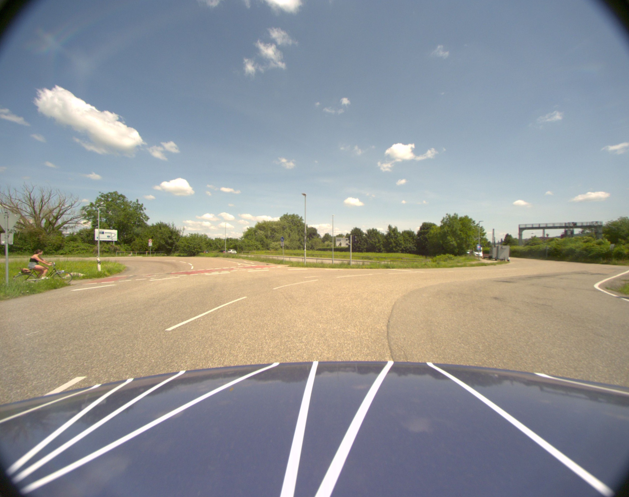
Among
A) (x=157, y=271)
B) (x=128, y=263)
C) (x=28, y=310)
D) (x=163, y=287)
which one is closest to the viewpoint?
(x=28, y=310)

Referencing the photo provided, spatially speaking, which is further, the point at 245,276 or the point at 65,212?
the point at 65,212

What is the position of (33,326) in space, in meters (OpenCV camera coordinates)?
(-6.61, 1.84, 5.23)

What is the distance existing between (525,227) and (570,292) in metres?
76.1

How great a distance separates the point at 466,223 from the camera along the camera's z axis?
152 ft

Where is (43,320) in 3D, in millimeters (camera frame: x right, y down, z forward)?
(-6949, 1858, 5712)

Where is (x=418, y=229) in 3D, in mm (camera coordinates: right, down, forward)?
(32556, -5799, 69198)

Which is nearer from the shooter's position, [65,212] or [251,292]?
[251,292]

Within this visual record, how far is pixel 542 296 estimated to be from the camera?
7.74 meters

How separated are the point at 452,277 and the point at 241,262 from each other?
2107cm

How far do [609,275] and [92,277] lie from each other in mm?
33400

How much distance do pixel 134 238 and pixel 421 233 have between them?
7895 cm

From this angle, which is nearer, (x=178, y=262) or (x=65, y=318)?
(x=65, y=318)

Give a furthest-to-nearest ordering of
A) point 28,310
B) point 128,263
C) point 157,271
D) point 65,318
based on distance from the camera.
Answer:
point 128,263, point 157,271, point 28,310, point 65,318

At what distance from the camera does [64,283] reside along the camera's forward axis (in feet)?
34.0

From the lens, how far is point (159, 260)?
1218 inches

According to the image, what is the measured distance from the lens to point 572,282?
1150 cm

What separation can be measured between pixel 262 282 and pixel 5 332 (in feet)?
24.7

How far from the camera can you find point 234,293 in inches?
336

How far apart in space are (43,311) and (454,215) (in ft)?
182

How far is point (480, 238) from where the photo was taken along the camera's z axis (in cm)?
5426

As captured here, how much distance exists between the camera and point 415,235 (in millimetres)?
75802

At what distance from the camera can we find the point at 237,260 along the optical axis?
29708 mm
